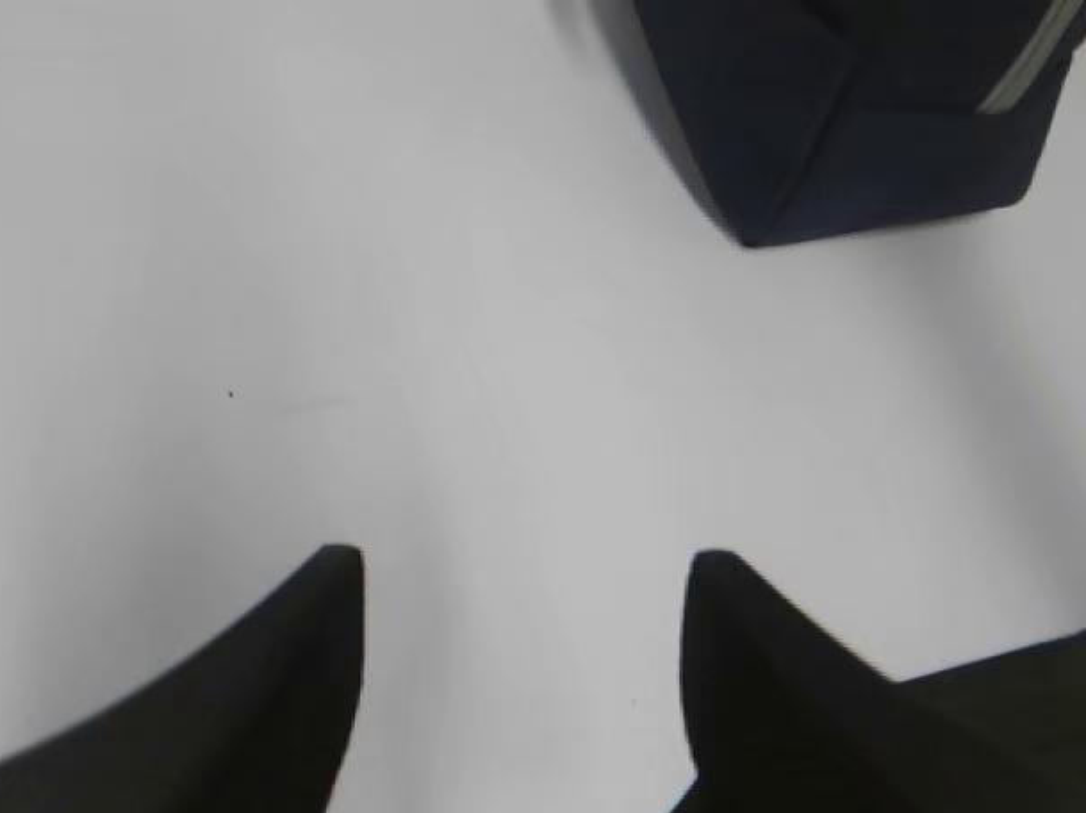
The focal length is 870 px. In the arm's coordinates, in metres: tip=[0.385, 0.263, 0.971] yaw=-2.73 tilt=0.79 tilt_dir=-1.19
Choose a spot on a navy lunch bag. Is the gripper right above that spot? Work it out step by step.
Navy lunch bag: at (839, 125)
Going straight down, the gripper lands at: (502, 728)
Gap right in the image: about 0.116 m
Gap up in the image: about 0.199 m
Image right, in the arm's axes = (cos(yaw), sin(yaw)) = (cos(-2.73), sin(-2.73)) = (-0.916, -0.400)
Image up, in the arm's axes = (-sin(yaw), cos(yaw)) = (0.400, -0.916)
Move = gap right * image right + gap up * image up = 0.116 * (-0.916, -0.400) + 0.199 * (0.400, -0.916) = (-0.027, -0.229) m
New position = tip + move = (0.385, 0.263) + (-0.027, -0.229) = (0.358, 0.034) m
Distance to move = sqrt((-0.027)^2 + (-0.229)^2) = 0.231 m
Lined up (within 0.02 m)? 0.231 >= 0.02, so no
